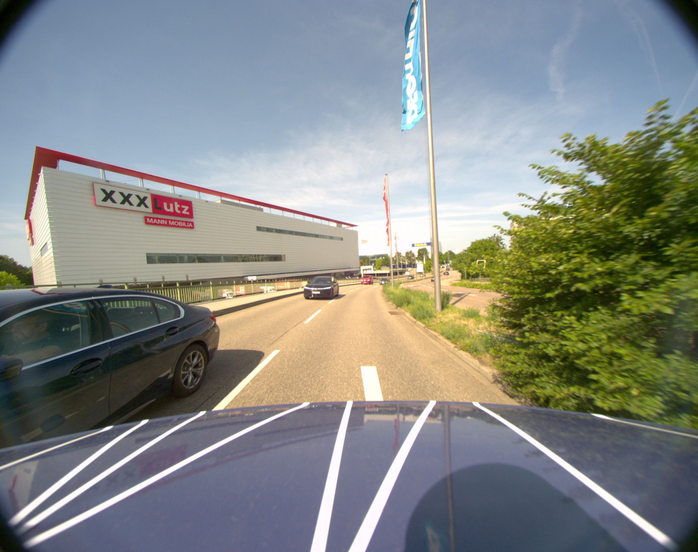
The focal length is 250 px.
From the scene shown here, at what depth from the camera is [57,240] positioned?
142 ft

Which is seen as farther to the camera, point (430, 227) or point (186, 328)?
point (430, 227)

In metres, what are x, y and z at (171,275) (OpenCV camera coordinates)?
(-42.87, -0.88, 58.64)

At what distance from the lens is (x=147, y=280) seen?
5454 centimetres

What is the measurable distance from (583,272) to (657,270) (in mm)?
579

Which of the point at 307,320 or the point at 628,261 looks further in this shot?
the point at 307,320

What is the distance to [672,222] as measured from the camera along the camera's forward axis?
1.81m

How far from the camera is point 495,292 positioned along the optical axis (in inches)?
121

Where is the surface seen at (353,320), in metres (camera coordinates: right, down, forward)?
(0.11, 1.55, 9.06)

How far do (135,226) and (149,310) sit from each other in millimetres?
67623

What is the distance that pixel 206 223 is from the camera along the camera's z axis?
219 feet

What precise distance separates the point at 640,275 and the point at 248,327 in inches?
332

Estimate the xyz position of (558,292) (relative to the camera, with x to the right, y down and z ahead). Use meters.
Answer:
(1.94, 0.13, 2.28)

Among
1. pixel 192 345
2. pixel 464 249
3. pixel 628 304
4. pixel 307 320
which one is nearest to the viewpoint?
pixel 628 304

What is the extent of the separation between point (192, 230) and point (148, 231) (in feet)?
31.6

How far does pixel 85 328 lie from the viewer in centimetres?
216

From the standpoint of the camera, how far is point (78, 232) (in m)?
45.5

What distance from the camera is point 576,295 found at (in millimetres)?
2080

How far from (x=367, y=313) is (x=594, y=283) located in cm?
909

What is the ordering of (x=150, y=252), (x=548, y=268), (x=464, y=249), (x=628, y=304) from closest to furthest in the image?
(x=628, y=304), (x=548, y=268), (x=150, y=252), (x=464, y=249)

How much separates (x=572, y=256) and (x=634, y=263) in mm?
434

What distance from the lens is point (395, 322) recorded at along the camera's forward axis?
28.8 ft
